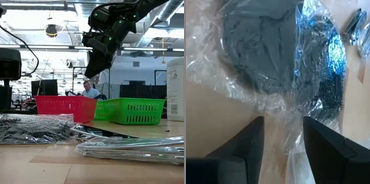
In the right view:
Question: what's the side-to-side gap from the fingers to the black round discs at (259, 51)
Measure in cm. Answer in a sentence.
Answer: To be in line with the black round discs at (259, 51), the fingertips should slide 1.8 centimetres to the left.

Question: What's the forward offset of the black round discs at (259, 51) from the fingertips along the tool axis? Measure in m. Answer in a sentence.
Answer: In the pointing direction, the distance still to close between the jaws and the black round discs at (259, 51) is 0.013 metres.

